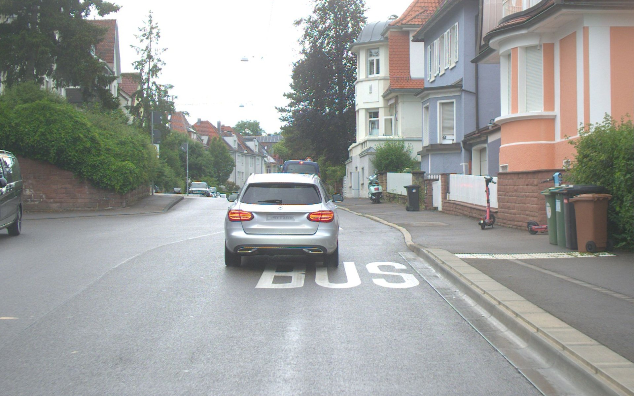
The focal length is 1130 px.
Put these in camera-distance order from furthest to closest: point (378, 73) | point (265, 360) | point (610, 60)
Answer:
point (378, 73)
point (610, 60)
point (265, 360)

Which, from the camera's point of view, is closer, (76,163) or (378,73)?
(76,163)

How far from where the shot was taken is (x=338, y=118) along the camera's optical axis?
7010 cm

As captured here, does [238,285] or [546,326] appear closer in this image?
[546,326]

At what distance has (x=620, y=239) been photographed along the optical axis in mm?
19046

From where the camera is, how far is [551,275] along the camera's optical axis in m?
14.8

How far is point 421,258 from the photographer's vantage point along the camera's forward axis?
750 inches

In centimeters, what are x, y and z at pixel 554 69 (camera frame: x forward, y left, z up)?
(3075, -652, 337)

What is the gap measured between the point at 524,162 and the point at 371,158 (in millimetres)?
28344

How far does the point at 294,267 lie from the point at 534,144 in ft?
52.9

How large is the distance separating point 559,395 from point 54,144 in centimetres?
3282

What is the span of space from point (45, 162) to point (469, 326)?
101 ft

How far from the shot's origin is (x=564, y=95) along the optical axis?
30643mm

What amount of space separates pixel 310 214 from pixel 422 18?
42828 mm

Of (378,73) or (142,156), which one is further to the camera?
(378,73)

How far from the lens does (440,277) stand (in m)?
16.0

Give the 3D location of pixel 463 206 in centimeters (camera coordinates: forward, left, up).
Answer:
(3487, -457, -39)

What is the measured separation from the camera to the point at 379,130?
61524 mm

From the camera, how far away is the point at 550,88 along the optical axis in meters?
31.1

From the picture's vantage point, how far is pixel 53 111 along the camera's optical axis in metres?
39.1

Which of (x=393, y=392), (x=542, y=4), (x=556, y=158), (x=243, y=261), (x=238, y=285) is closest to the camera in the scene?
(x=393, y=392)

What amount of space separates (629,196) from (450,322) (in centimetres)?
772

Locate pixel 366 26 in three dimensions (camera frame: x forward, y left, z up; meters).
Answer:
(70.22, -3.18, 10.31)
